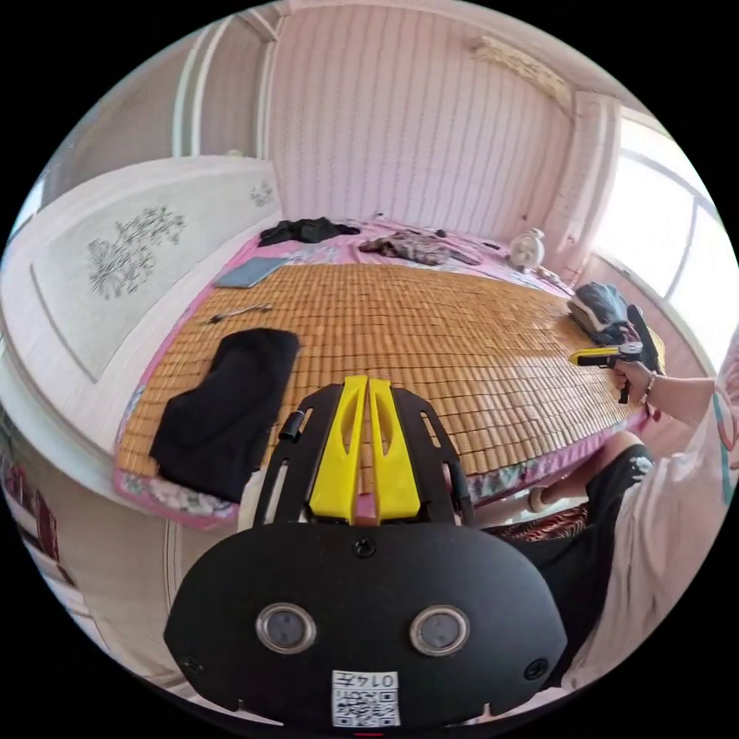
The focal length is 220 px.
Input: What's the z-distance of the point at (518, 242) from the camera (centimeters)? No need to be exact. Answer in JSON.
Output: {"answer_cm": 114}
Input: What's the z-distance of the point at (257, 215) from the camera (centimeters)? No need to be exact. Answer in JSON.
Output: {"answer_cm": 107}
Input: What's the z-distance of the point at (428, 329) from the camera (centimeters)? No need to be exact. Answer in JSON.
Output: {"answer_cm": 60}
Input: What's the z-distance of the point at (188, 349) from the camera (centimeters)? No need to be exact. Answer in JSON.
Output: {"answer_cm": 49}
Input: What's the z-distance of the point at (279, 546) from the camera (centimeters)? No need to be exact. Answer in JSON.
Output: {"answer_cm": 4}
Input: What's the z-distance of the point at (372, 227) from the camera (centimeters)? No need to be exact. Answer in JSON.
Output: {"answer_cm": 141}
